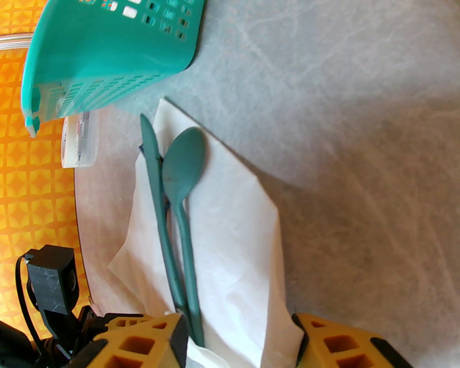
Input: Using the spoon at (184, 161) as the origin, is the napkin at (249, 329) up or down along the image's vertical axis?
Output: down
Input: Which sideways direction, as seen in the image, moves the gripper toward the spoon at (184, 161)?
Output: left
